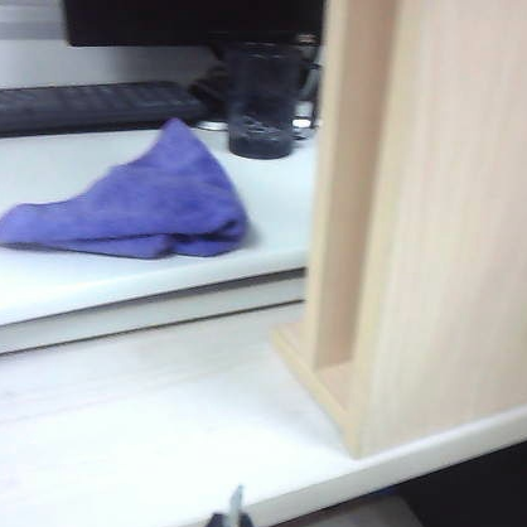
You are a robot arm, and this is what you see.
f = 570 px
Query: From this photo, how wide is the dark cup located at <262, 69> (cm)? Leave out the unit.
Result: 6.6
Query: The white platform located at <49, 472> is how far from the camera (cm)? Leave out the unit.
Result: 30.2
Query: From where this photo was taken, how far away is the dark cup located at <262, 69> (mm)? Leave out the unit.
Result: 546
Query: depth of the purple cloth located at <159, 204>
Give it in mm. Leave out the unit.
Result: 388
